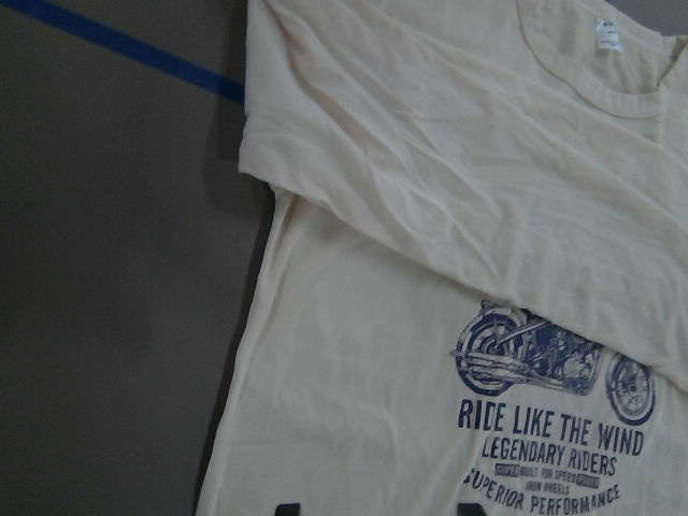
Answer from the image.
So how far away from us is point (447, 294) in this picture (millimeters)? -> 293 millimeters or so.
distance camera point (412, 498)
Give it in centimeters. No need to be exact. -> Estimated at 28 centimeters.
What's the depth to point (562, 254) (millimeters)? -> Its depth is about 322 millimeters.
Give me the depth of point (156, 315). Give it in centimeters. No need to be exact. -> Approximately 23 centimeters.
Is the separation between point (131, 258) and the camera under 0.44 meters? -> Yes.
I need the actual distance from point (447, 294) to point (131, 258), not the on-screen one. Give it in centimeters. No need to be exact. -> I'd say 17 centimeters.
